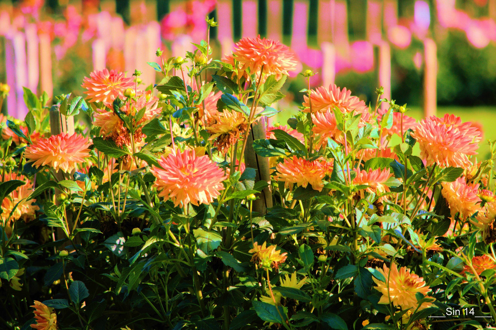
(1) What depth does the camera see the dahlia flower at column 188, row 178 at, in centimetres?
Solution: 123.7 centimetres
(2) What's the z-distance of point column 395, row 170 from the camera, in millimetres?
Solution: 1480 millimetres
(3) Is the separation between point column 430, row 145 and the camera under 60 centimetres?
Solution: No
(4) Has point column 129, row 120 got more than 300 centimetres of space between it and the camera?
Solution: No
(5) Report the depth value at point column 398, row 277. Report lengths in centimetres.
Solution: 134.8 centimetres
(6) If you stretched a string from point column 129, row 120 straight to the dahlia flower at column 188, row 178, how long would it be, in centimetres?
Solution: 26.7 centimetres
